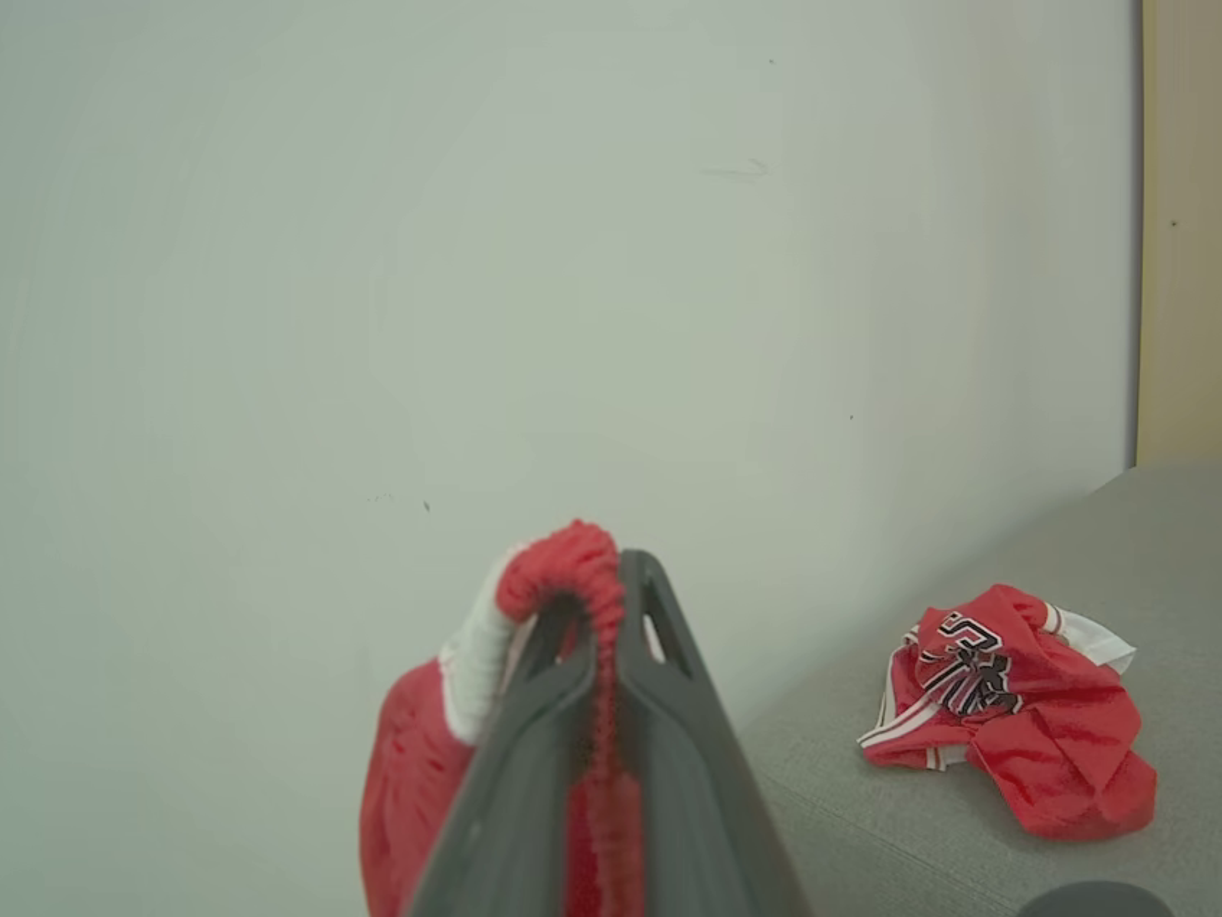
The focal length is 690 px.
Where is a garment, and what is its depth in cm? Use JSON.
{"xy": [1005, 697], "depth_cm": 50.7}
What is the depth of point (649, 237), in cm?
64.7
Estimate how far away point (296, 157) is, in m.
0.466
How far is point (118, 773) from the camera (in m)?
0.462
